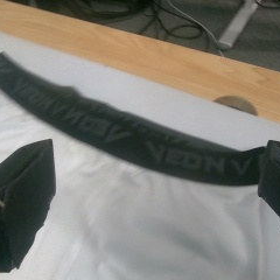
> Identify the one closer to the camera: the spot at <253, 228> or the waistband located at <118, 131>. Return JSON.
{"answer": "spot at <253, 228>"}
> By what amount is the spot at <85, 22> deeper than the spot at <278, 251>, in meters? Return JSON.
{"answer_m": 0.223}
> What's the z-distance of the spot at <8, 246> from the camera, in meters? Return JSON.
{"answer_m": 0.064}
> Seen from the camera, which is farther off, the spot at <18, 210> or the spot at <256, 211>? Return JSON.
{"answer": "spot at <256, 211>"}
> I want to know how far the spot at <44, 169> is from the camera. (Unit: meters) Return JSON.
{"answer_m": 0.083}
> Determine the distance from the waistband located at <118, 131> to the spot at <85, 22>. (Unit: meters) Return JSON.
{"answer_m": 0.254}
